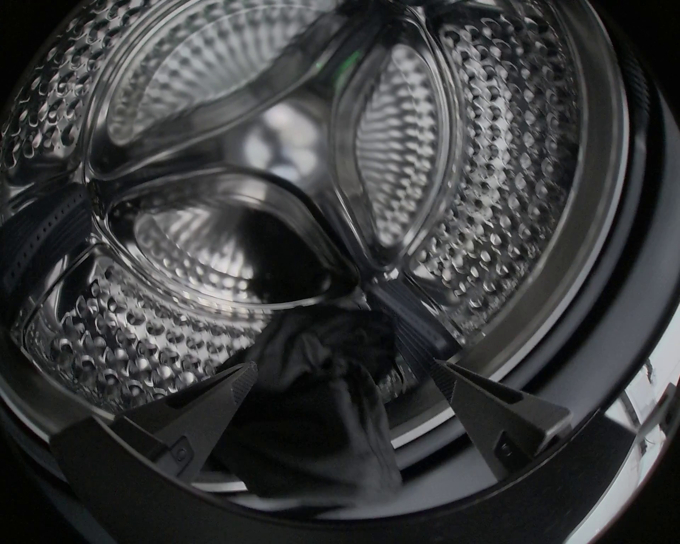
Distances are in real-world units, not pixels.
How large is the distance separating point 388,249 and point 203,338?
0.938 ft

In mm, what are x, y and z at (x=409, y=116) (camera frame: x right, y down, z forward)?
(91, -204, 188)

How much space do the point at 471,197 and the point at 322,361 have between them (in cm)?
26.9

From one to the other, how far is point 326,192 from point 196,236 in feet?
0.526

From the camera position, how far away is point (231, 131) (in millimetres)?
124

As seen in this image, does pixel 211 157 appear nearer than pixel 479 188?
Yes

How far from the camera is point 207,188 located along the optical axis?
0.155 metres

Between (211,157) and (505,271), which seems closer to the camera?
(211,157)

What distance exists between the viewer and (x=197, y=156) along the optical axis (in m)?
0.128

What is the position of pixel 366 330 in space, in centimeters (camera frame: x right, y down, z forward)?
(2.7, 6.1, 18.5)

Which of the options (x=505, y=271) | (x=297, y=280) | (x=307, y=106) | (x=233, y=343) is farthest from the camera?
(x=297, y=280)

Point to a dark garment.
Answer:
(318, 424)

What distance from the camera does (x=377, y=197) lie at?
22.5 cm

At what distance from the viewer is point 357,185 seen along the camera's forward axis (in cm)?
19.6

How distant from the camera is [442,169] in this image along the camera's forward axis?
237 millimetres

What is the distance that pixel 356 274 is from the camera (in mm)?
285

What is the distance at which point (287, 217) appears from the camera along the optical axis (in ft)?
0.655

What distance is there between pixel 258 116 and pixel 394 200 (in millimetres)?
198
